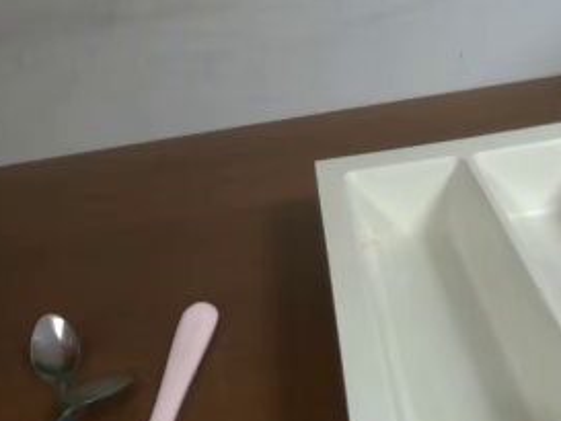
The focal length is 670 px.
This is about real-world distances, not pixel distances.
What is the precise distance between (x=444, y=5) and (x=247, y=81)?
18.6cm

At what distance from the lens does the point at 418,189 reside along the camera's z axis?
1.397 ft

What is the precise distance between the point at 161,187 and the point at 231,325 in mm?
192

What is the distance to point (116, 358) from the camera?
1.238 ft

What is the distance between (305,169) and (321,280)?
5.72 inches

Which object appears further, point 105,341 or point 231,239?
point 231,239

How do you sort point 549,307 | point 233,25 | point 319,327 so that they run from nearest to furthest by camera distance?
1. point 549,307
2. point 319,327
3. point 233,25

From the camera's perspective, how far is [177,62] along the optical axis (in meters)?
0.593

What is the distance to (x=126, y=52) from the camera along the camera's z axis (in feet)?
1.932

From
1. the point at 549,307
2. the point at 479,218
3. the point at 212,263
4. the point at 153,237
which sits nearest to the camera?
the point at 549,307

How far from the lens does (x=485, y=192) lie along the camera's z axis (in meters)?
0.393

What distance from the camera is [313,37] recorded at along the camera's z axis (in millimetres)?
587

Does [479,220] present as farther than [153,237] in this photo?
No

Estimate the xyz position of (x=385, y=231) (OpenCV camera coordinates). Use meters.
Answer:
(0.068, 0.013, 0.436)

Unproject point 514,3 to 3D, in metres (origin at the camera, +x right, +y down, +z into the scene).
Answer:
(0.205, -0.181, 0.577)

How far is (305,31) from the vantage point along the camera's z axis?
0.584m

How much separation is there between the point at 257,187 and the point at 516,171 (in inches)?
7.66

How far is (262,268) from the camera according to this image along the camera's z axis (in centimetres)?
42.9

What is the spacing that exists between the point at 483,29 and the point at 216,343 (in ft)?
1.256

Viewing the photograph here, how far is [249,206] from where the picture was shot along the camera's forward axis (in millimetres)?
495

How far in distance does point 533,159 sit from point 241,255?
19.5 centimetres

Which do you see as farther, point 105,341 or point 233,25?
point 233,25

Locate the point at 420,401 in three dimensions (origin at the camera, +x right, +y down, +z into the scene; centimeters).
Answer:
(6.7, 9.2, 32.2)
